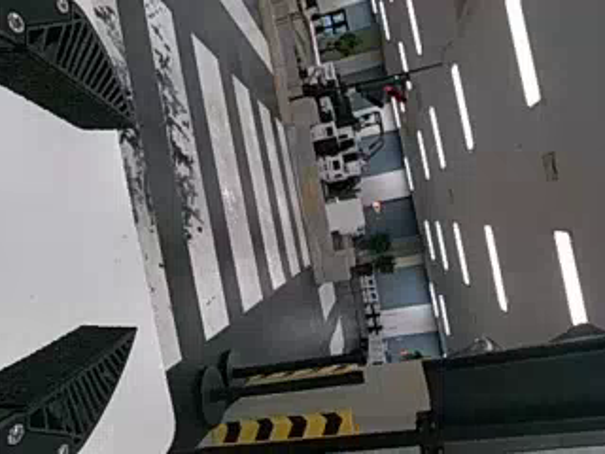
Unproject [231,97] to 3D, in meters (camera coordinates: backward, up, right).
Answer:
(-3.940, 1.257, -0.692)

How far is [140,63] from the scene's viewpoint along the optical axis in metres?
2.294

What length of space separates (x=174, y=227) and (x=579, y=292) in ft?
11.332

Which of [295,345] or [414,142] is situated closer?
[295,345]

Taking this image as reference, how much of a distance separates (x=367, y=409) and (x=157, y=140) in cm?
193.0

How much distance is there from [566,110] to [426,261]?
11.138 m

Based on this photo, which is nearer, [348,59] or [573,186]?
[573,186]

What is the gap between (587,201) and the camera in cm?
325.5

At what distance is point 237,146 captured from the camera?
381.3 cm

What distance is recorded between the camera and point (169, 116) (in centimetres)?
251.5

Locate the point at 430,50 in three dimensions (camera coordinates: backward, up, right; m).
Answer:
(-7.556, 3.216, 2.306)

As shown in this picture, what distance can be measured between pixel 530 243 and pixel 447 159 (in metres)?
3.777

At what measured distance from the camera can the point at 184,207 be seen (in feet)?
8.189

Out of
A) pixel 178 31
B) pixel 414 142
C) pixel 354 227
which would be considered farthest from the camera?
pixel 414 142

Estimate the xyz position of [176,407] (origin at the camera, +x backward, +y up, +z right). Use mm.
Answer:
(-1980, -889, -619)

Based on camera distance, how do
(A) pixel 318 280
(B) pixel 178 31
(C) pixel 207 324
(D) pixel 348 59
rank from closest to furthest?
(C) pixel 207 324
(B) pixel 178 31
(A) pixel 318 280
(D) pixel 348 59

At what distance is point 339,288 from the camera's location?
31.520 ft

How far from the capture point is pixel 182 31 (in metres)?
3.007

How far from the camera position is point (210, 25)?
3.747 m

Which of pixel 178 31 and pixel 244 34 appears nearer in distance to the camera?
pixel 178 31

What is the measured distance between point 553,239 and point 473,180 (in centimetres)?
263.8

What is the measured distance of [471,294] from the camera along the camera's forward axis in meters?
8.177

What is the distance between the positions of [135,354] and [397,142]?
14750 millimetres
